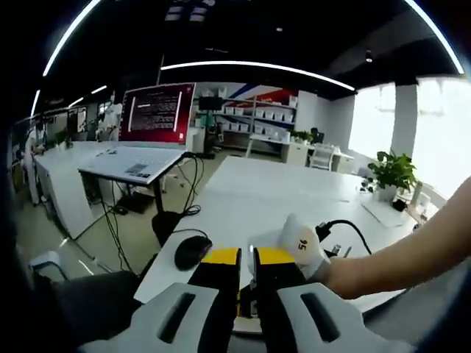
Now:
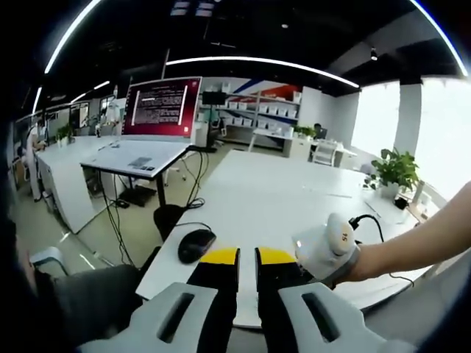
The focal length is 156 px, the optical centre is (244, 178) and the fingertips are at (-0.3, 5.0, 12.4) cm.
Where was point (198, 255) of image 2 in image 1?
[194, 262]
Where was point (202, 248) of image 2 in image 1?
[198, 254]
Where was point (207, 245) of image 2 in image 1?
[203, 251]
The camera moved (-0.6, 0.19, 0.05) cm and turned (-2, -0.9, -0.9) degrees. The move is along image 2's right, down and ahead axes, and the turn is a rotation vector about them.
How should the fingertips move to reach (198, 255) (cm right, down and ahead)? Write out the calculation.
Match in image 1: (194, 262)
Lens distortion: too large to triangulate
Depth ≈ 30.2 cm
Right of the camera ≈ -10.1 cm
Down from the camera ≈ 16.9 cm
From the fingertips = (right, down, depth) − fingertips = (-10.1, 16.9, 30.2) − (-0.3, 5.0, 12.4) = (-9.8, 11.9, 17.8) cm
Would closing now pinch that exact spot? no
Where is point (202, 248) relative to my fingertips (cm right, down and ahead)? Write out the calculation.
Match in image 1: (198, 254)
Lens distortion: too large to triangulate
Depth ≈ 31.4 cm
Right of the camera ≈ -9.4 cm
Down from the camera ≈ 15.5 cm
From the fingertips = (right, down, depth) − fingertips = (-9.4, 15.5, 31.4) − (-0.3, 5.0, 12.4) = (-9.1, 10.5, 19.0) cm
Would closing now pinch that exact spot? no
